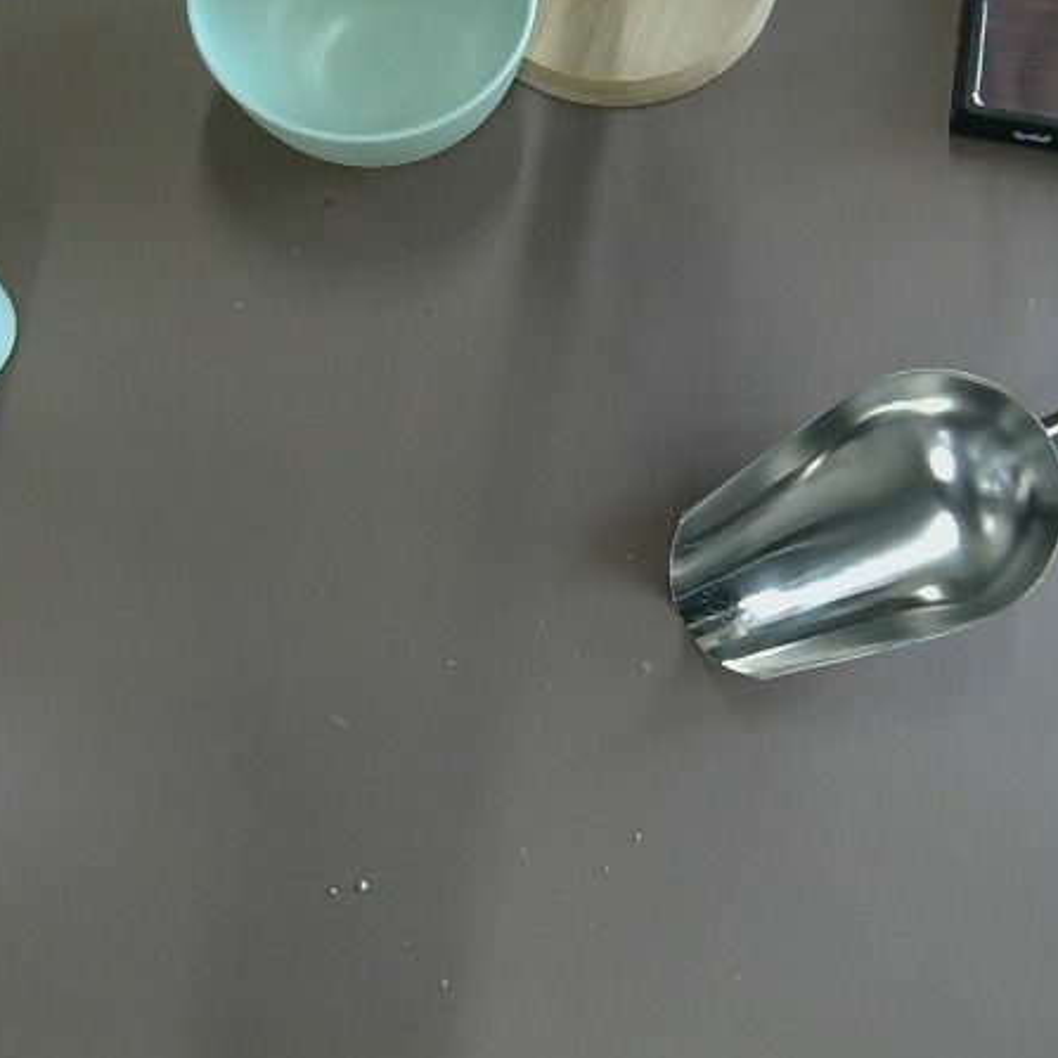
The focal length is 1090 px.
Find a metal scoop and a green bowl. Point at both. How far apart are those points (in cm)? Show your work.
Metal scoop: at (891, 524), depth ≈ 41.8 cm
Green bowl: at (370, 50), depth ≈ 47.2 cm
Gap across the image ≈ 29.2 cm
Depth gap = 47.2 - 41.8 = 5.4 cm
Distance = √(gap across the image² + depth gap²) = √(29.2² + 5.4²) = 29.7 cm
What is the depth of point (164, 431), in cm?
44.0
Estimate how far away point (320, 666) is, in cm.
42.2
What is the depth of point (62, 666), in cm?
41.8
